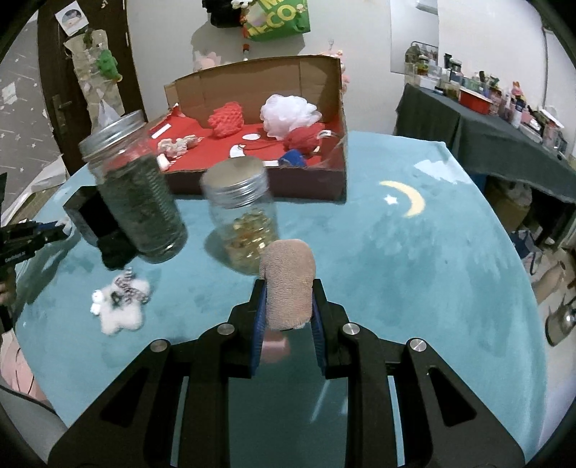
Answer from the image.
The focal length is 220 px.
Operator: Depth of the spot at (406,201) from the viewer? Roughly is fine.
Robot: 22 centimeters.
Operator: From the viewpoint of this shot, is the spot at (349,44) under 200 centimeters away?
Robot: Yes.
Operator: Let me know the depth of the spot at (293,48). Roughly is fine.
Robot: 94 centimeters.
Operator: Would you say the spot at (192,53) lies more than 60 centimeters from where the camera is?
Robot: Yes.
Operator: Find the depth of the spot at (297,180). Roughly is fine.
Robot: 20 centimeters.
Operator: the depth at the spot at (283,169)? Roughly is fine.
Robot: 19 centimeters.
